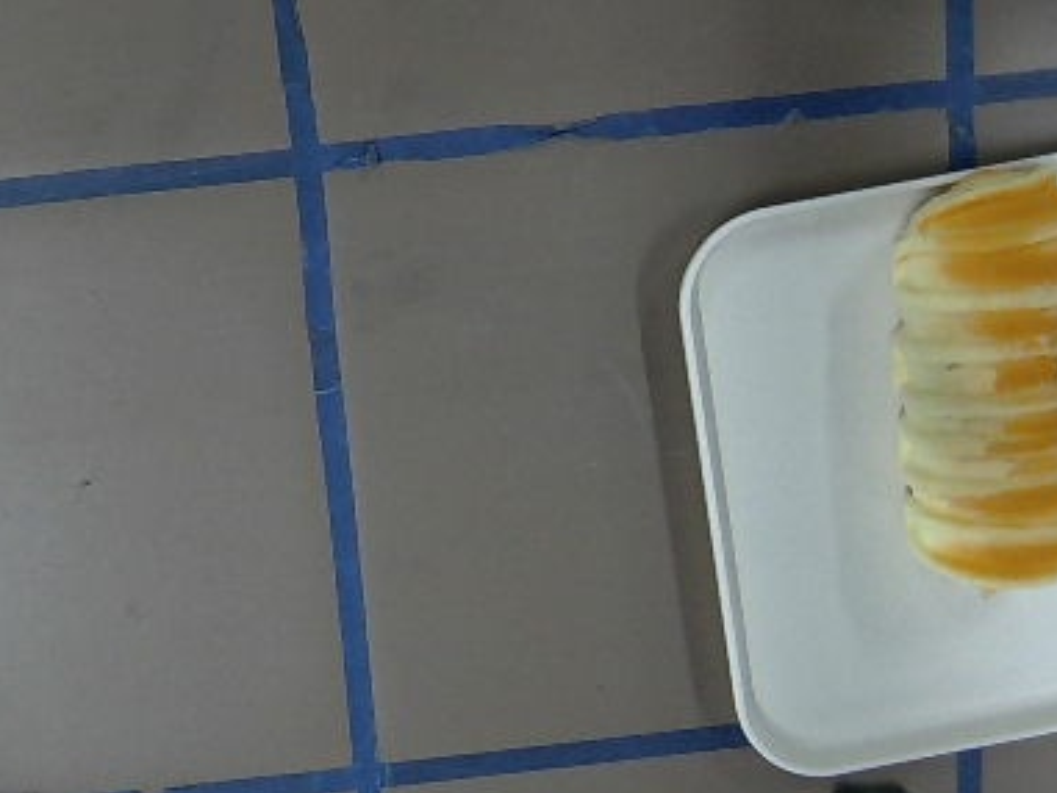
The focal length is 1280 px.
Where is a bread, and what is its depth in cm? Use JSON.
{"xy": [991, 275], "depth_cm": 43.8}
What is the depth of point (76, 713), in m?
0.49
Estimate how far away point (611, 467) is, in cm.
48.6
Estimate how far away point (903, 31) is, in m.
0.46
